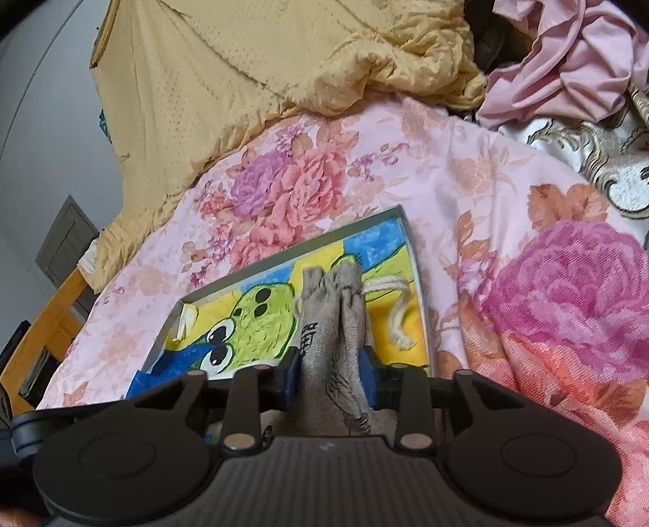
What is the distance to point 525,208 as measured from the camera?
18.7cm

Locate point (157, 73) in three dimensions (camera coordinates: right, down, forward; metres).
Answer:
(-0.470, -0.574, 0.580)

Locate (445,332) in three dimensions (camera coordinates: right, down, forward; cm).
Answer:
(7.9, 3.4, 19.3)

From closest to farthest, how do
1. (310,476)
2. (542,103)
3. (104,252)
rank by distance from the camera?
(310,476) → (542,103) → (104,252)

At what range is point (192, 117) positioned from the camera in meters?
0.60

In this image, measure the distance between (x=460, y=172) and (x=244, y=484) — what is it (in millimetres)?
334

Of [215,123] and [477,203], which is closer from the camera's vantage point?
[477,203]

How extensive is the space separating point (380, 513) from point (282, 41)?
2.500 ft

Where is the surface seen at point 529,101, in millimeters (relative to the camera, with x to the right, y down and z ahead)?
(206, -185, 216)

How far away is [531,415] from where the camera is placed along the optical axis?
0.06m

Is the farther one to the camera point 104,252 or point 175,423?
point 104,252

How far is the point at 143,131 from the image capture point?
756 millimetres

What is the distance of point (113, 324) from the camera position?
414 mm

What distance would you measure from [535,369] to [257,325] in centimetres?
27.1

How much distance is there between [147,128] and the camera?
2.396 feet

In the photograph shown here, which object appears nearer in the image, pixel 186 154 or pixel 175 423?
pixel 175 423

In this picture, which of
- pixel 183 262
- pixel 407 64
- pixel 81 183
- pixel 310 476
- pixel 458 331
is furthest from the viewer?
pixel 81 183

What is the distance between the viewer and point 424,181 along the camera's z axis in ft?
1.12

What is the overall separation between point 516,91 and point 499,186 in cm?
13.6

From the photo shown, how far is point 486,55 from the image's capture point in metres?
0.37

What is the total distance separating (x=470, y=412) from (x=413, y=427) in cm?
1.7

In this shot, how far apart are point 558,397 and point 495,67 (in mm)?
560

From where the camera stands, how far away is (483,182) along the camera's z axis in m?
0.24
